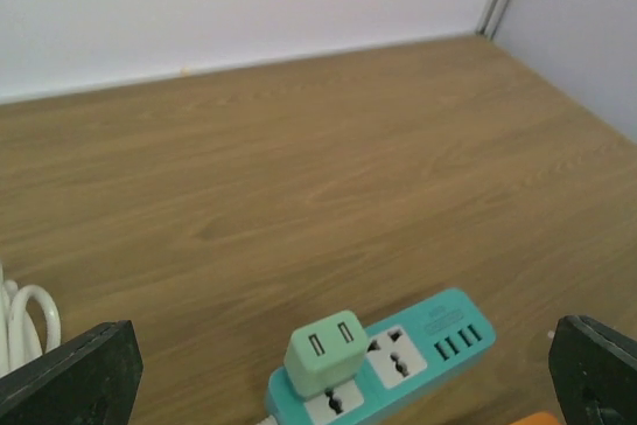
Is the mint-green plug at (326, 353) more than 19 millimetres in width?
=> Yep
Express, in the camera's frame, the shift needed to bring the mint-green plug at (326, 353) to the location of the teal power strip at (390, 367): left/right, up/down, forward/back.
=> 39 millimetres to the right, then 27 millimetres down, then 48 millimetres forward
